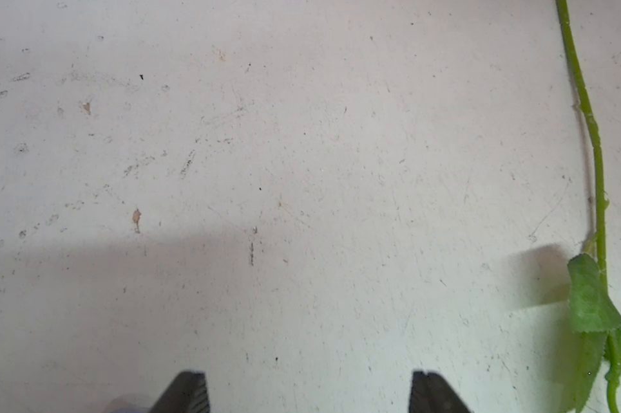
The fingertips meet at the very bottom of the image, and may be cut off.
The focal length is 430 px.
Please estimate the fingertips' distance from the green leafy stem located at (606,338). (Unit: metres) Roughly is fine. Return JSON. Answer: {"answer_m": 0.19}
